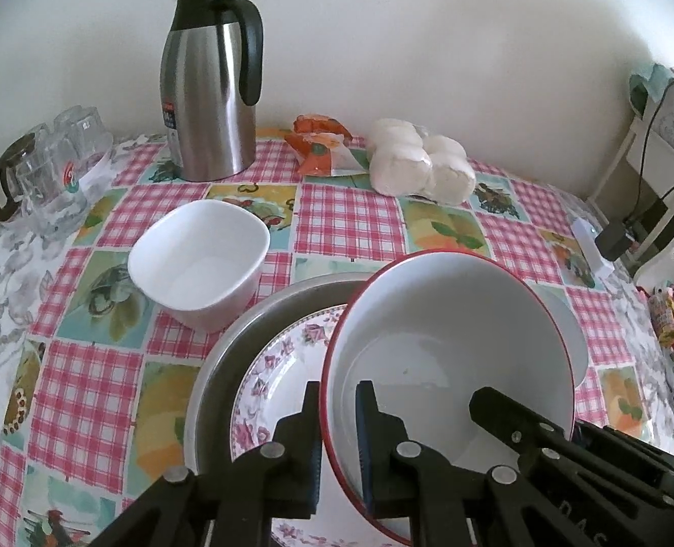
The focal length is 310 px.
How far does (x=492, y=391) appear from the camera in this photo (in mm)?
125

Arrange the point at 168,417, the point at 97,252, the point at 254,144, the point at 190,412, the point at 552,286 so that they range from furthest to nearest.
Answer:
the point at 254,144
the point at 552,286
the point at 97,252
the point at 168,417
the point at 190,412

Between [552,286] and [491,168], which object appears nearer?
[552,286]

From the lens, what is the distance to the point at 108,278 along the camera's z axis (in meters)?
0.266

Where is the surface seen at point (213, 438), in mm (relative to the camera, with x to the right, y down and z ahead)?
(-69, 89, 144)

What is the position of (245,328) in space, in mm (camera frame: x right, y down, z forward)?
(-58, 34, 189)

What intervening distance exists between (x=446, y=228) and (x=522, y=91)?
0.377 meters

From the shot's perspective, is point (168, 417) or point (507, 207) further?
point (507, 207)

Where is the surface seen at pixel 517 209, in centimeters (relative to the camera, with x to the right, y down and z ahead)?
(30.0, -11.5, 45.3)

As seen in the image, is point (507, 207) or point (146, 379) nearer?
point (146, 379)

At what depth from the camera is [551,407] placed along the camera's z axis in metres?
0.107

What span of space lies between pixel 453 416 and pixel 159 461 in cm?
20.8

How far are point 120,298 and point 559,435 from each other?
34.7cm

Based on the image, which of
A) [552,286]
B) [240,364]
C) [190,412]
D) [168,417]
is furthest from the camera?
[552,286]

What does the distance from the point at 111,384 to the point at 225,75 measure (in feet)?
1.132

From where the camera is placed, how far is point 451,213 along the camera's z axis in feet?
1.312

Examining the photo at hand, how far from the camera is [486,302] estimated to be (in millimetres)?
133

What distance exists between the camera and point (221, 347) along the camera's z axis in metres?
0.178

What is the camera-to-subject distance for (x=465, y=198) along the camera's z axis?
40.1cm

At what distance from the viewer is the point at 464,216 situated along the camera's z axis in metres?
0.402

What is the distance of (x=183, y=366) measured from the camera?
0.739 feet

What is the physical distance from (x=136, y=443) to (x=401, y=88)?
0.603 metres

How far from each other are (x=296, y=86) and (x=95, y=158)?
36.7 cm
